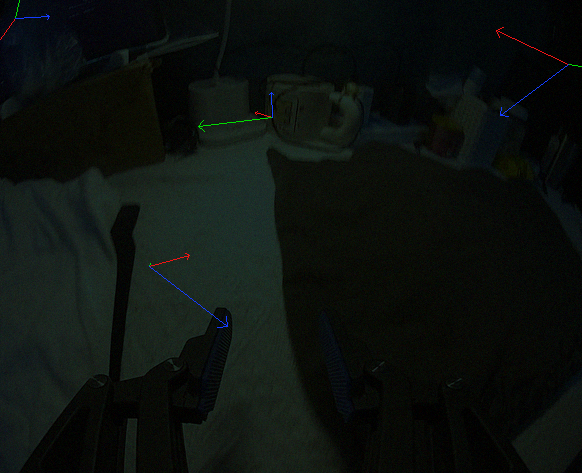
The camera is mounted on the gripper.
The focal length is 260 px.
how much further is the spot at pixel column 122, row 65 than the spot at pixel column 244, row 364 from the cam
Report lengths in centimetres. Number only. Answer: 3.3
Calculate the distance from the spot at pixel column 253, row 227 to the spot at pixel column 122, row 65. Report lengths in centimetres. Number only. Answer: 21.5
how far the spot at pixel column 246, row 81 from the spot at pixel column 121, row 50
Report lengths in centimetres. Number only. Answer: 19.7
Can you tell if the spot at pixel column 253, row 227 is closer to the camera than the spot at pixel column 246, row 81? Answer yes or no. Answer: yes
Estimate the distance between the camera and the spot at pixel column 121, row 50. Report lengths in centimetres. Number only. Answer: 17.5
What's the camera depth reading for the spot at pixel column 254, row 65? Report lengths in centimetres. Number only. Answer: 33.7
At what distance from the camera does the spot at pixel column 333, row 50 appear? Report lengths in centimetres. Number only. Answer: 31.9
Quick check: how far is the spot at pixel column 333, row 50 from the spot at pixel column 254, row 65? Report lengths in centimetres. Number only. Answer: 12.1
